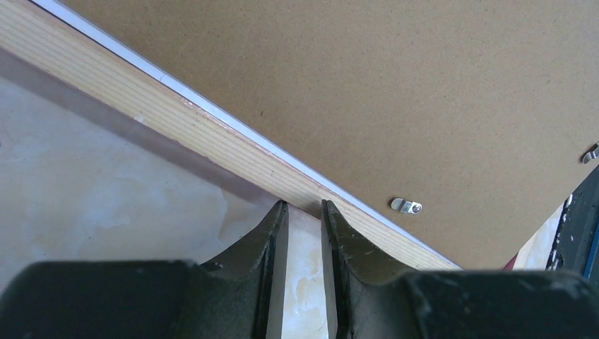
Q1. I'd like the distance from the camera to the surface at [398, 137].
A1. 170 millimetres.

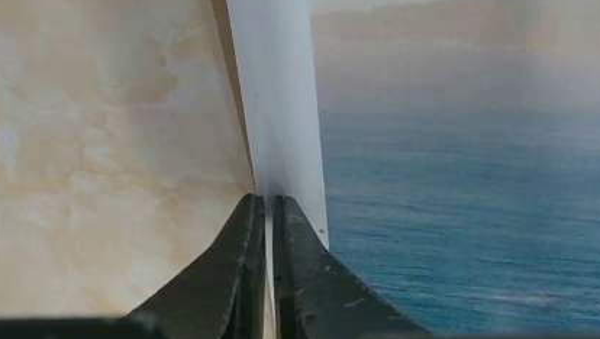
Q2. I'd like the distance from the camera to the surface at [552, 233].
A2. 142 millimetres.

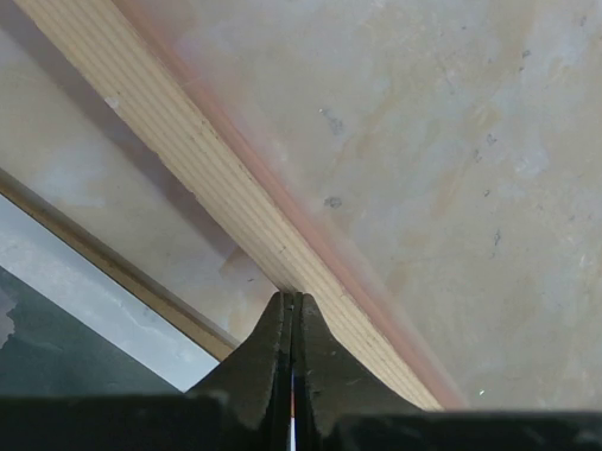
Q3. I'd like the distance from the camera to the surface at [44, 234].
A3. 137 millimetres.

